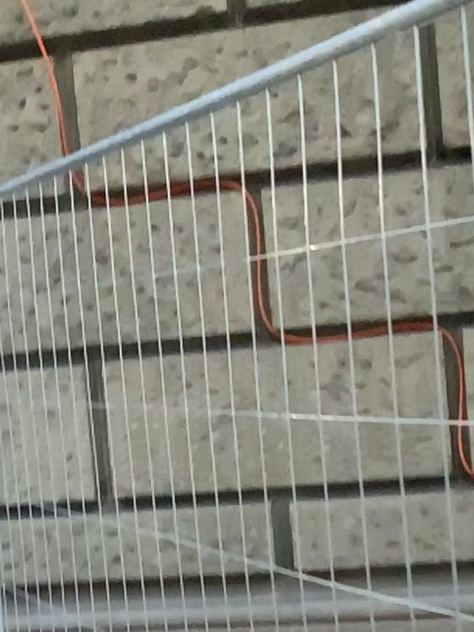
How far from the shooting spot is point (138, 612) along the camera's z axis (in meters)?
3.18

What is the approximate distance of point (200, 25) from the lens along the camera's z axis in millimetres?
4201

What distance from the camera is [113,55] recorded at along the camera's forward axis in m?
4.22

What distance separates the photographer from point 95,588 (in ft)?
11.0

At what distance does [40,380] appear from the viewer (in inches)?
135

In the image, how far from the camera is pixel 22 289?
11.3ft

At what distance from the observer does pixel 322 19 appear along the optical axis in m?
4.15
